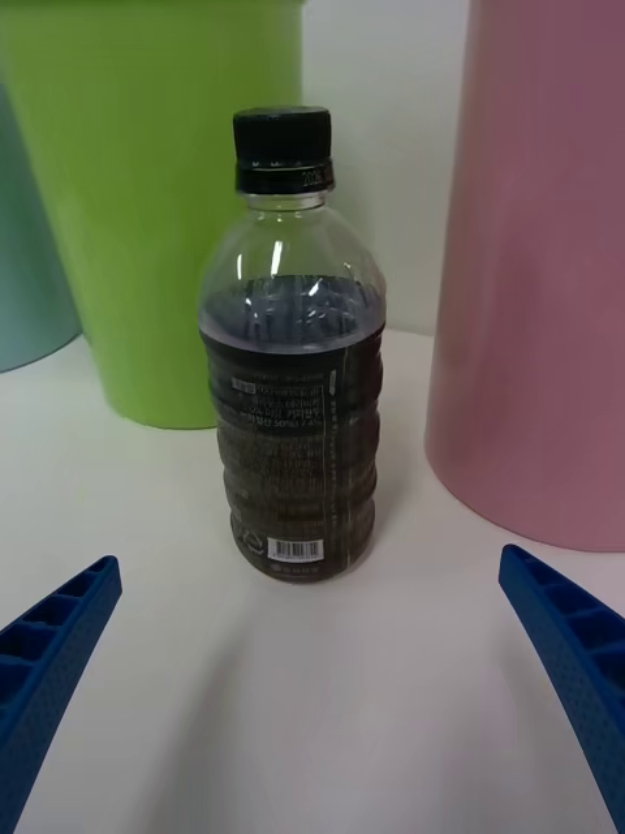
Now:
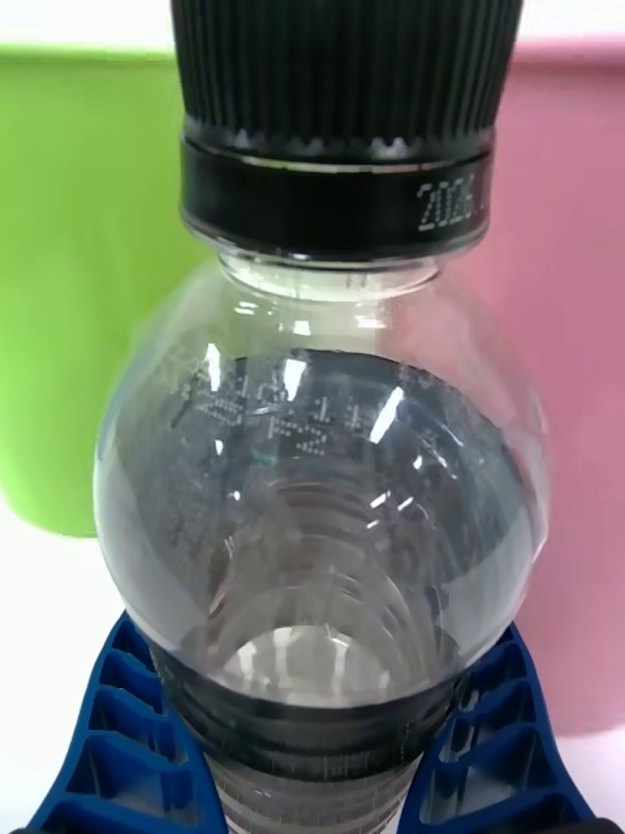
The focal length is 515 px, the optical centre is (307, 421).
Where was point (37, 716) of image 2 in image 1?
[171, 548]
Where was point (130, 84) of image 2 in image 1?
[250, 7]
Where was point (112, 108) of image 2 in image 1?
[236, 28]
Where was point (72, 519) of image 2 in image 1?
[175, 410]
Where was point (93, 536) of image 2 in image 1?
[191, 427]
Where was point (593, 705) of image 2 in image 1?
out of view
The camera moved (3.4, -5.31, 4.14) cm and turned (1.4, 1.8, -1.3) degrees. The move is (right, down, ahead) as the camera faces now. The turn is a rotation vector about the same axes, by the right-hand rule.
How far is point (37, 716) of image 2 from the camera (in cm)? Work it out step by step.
In image 1: (171, 548)
Lens distortion: small
Corrected for the turn = (171, 548) rotated by (-1.4, -1.8, 1.3) degrees = (150, 559)
Disparity in y = 559 - 716 = -157 px
Pixels from centre = 559 - 421 = 138 px
Depth = (focal length · move down - pixels from centre · move ahead) / disparity = (515 · (-5.31) - 138 · 4.14) / (-157) = (-2734.65 - 571.32) / (-157) = -3305.97 / (-157) = 21.1 cm
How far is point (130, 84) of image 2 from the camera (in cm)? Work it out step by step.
In image 1: (250, 7)
Lens distortion: too large to triangulate
Estimated depth ≈ 17.4 cm
